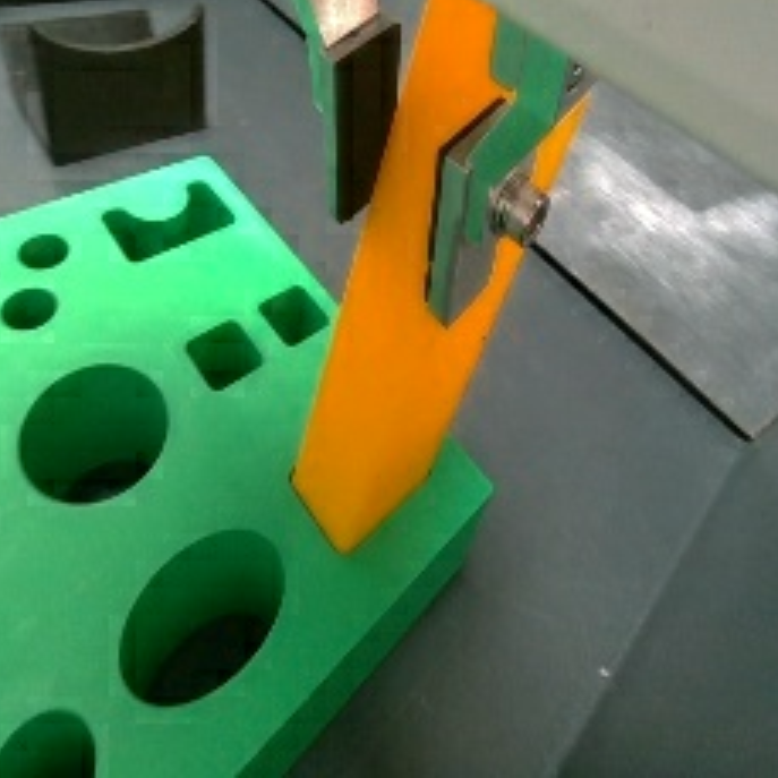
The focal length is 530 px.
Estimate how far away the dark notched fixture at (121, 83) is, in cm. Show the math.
Physical span ~ 14.0 cm
Edges: (22, 96), (201, 73)
Span in the image = sqrt((201 - 22)**2 + (96 - 73)**2) = 180 px
Depth = focal length * physical span / span in the image = 530 * 14.0 / 180 = 41.2 cm
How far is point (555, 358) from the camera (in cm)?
36.1
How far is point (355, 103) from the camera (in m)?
0.135
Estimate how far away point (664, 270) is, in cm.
38.4
